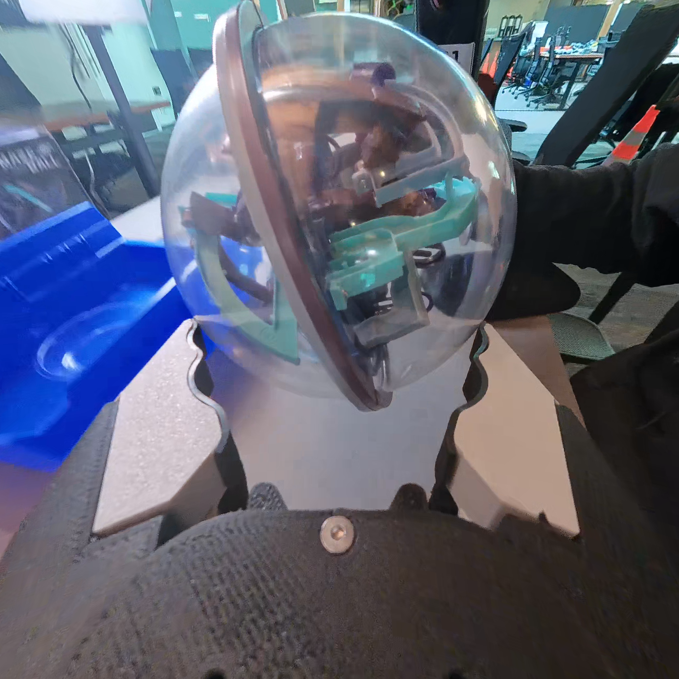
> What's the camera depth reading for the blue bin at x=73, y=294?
That's 0.340 meters.
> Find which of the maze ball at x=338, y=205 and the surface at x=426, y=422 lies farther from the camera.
The farther one is the surface at x=426, y=422.
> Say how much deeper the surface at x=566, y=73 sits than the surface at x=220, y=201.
I'd say 4.745 meters.
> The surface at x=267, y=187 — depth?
Approximately 0.068 meters.
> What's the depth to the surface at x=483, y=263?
The camera is 0.098 meters from the surface at x=483, y=263.
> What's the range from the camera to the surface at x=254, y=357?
That's 0.104 meters.
